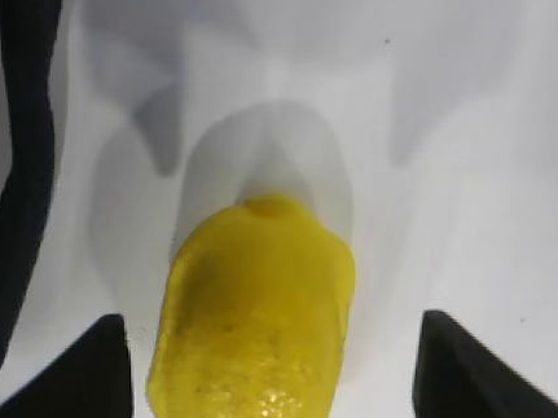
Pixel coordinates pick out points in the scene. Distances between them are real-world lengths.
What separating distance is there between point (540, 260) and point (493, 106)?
0.146 feet

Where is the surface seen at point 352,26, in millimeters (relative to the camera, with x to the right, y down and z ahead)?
(19, -46, 162)

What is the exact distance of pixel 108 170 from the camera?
0.167m

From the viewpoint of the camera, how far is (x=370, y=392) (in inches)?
7.14

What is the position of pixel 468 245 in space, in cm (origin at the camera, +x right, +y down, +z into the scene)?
(5.1, 1.0, 17.4)

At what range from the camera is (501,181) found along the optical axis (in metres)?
0.170

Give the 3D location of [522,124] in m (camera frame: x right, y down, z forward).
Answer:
(0.063, -0.022, 0.168)

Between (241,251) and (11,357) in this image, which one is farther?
(11,357)

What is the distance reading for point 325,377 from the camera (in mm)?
138

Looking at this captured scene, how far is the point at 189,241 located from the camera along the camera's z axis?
0.487 ft

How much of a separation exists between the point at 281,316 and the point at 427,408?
1.50 inches

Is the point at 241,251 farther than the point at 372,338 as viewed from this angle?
No

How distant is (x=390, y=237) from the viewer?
17.3 centimetres

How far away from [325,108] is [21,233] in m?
0.087

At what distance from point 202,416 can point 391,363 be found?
0.220 ft

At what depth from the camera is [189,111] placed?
166 mm

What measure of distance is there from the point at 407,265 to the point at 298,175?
0.128ft

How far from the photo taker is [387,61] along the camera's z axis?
0.164 meters

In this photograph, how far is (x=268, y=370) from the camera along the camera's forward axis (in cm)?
13.1

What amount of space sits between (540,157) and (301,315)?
81mm
